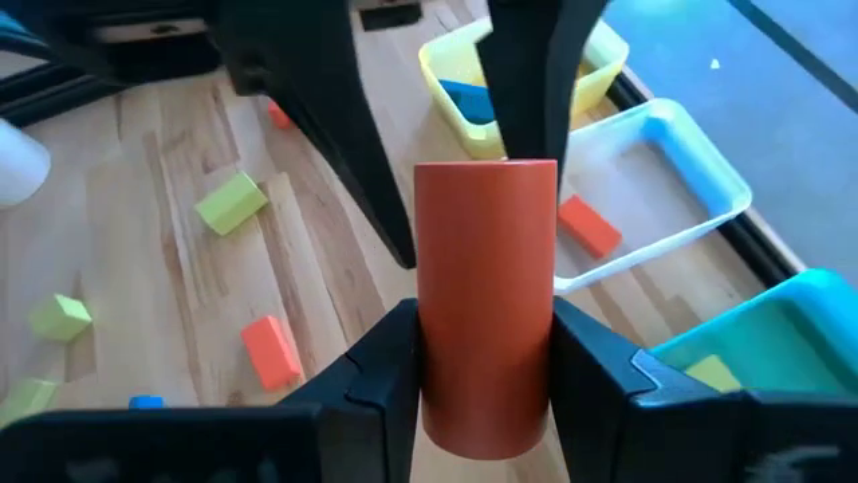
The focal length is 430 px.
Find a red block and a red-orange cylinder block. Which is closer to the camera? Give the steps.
Red block: pixel (589, 224), depth: about 40.9 cm
Red-orange cylinder block: pixel (485, 281), depth: about 8.3 cm
Comparison: 8.3 < 40.9
Answer: red-orange cylinder block
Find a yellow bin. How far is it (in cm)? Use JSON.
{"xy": [598, 61], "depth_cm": 46.2}
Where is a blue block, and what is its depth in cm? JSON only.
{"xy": [467, 98], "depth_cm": 47.8}
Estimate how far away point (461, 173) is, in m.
0.08
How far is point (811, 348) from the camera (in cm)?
36.3
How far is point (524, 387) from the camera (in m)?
0.09
